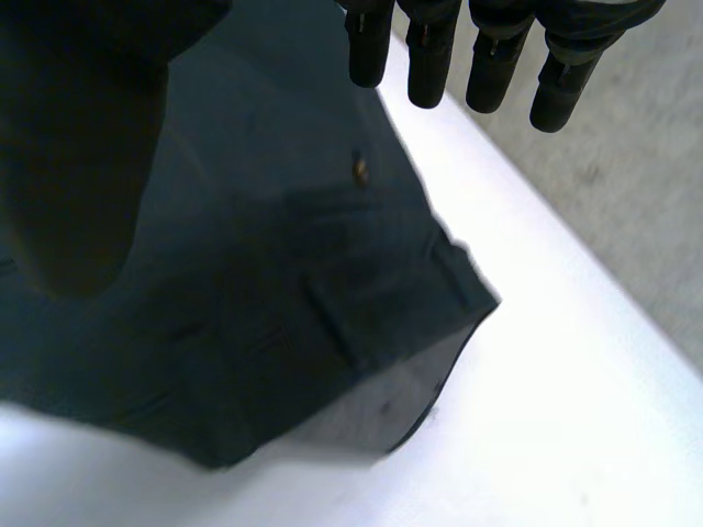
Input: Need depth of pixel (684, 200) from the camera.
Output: Somewhere near 53 centimetres.
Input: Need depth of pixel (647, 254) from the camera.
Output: Somewhere near 57 centimetres.
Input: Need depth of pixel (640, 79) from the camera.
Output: Somewhere near 53 centimetres.
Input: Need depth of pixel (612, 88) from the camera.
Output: Somewhere near 56 centimetres.
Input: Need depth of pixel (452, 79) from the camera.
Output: Somewhere near 70 centimetres.
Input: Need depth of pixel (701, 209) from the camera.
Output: Somewhere near 52 centimetres.
